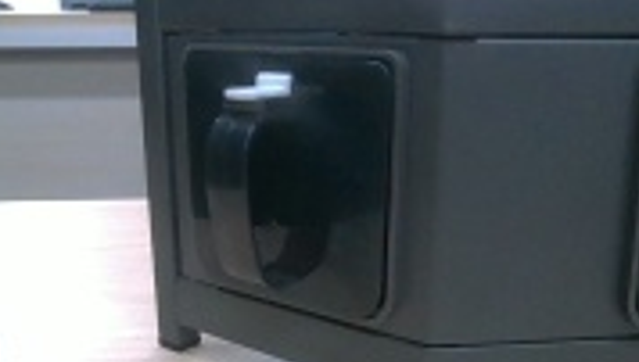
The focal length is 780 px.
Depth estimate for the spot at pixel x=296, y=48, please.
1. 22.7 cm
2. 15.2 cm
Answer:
1
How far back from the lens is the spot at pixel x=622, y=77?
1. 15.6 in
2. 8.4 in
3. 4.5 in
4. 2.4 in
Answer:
2
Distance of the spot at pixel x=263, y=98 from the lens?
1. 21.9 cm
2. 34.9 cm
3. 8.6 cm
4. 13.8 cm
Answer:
1
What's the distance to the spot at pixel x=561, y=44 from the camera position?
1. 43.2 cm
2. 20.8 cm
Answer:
2
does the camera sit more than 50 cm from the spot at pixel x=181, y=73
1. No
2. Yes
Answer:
1
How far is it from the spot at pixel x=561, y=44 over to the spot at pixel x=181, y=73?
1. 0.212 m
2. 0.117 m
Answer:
2
